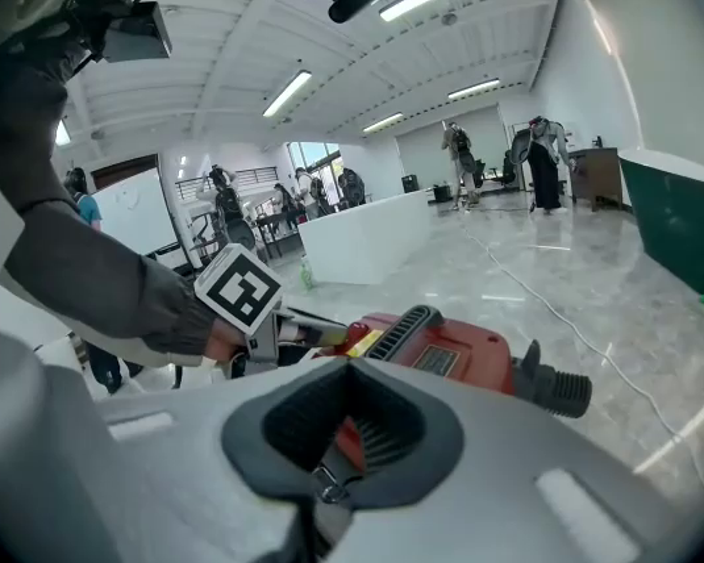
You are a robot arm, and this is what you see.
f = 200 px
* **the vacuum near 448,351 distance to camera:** 0.21 m
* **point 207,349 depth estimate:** 0.17 m
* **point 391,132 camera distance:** 5.10 m
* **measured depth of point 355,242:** 1.41 m
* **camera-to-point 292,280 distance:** 2.18 m
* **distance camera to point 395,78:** 2.69 m
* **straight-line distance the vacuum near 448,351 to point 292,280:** 2.12 m
